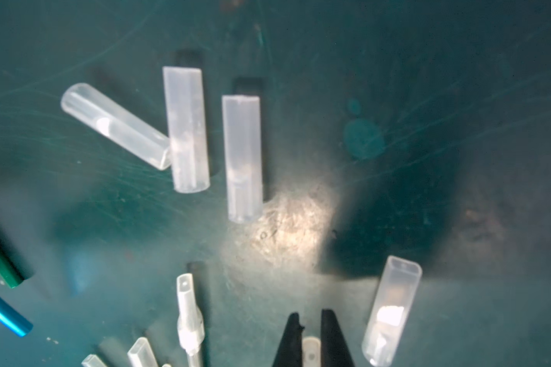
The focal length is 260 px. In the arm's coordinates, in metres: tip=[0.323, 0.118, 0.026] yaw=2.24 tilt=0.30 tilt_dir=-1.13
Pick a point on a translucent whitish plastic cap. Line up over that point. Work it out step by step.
Translucent whitish plastic cap: at (311, 366)
Going straight down, the gripper lands at: (319, 295)
Offset right in the picture ≈ 0.001 m
Offset up in the picture ≈ -0.016 m
Picture right, in the arm's axes = (cos(yaw), sin(yaw)) = (cos(2.24), sin(2.24)) = (-0.620, 0.784)
Picture up, in the arm's axes = (-sin(yaw), cos(yaw)) = (-0.784, -0.620)
Move = offset right * picture right + offset up * picture up = 0.001 * (-0.620, 0.784) + (-0.016) * (-0.784, -0.620) = (0.012, 0.011) m
Target = tip + move = (0.323, 0.118) + (0.012, 0.011) = (0.335, 0.129) m
Length of the move = sqrt(0.012^2 + 0.011^2) = 0.016 m
Already lined up (within 0.02 m)? 0.016 < 0.02, so yes
